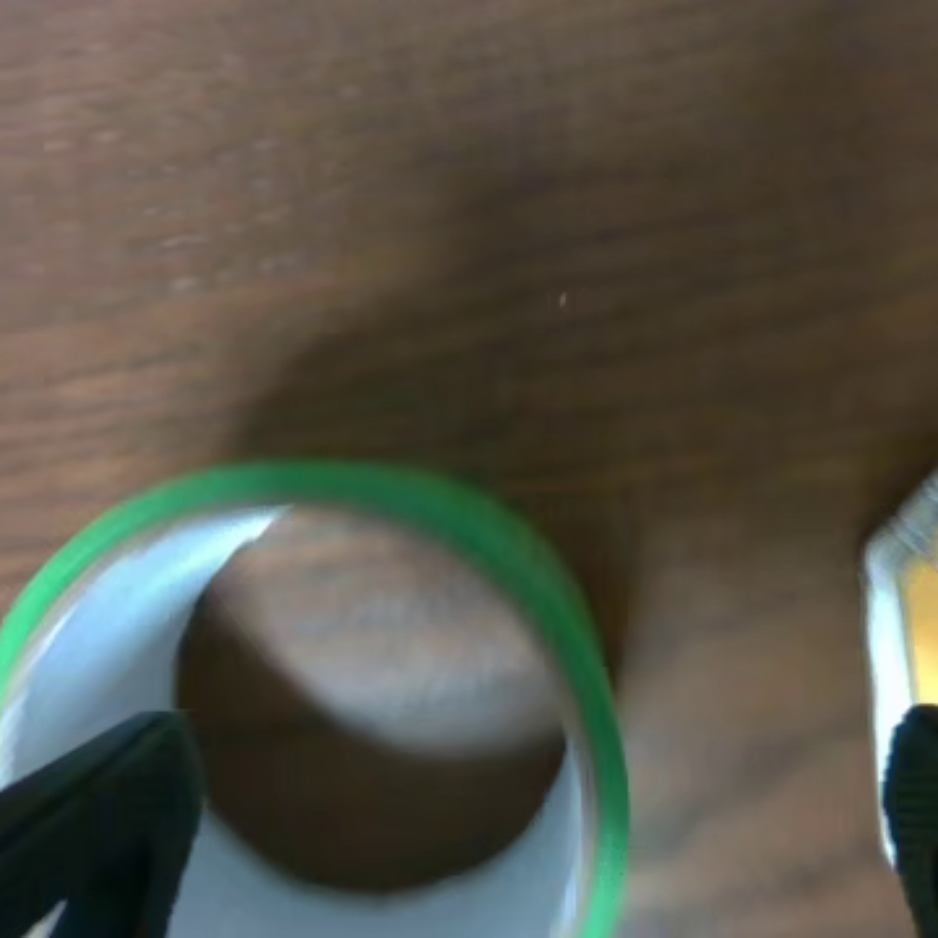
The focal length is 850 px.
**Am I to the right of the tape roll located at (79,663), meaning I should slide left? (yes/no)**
yes

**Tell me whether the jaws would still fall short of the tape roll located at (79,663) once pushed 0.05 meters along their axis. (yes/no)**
no

